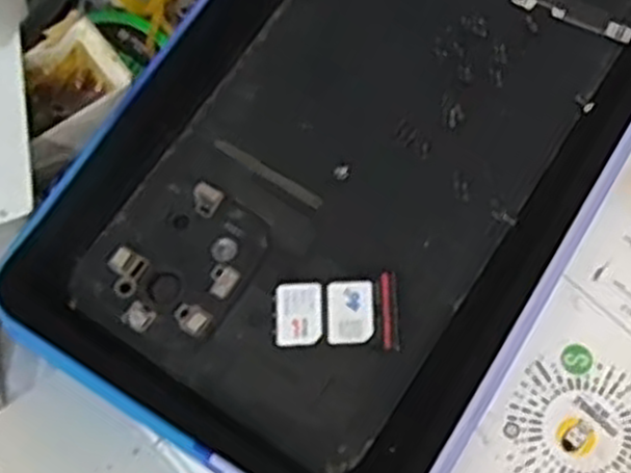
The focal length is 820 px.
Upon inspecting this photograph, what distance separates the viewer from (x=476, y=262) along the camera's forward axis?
168 millimetres

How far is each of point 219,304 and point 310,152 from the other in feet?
0.126

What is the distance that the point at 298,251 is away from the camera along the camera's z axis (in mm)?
171

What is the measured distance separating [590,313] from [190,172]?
0.091 meters

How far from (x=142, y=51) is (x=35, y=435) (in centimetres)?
10.0

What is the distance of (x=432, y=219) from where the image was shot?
0.171 m

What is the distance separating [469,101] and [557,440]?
0.074 meters

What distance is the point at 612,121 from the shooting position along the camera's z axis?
17.6 cm

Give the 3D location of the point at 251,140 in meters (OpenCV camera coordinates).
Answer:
(-0.014, -0.021, 0.181)

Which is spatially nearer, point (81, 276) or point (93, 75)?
point (81, 276)

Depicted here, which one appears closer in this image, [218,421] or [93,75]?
[218,421]

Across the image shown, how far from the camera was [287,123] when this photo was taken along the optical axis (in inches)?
7.12

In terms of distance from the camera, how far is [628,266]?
0.173 meters

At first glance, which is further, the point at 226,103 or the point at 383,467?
the point at 226,103

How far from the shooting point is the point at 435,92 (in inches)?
7.03

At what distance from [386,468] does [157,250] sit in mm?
65

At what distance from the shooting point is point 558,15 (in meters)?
0.184

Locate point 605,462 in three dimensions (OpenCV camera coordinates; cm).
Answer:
(5.7, 4.5, 16.0)

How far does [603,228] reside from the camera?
6.91 inches

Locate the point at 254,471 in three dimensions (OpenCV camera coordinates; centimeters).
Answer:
(-1.1, 4.4, 15.2)
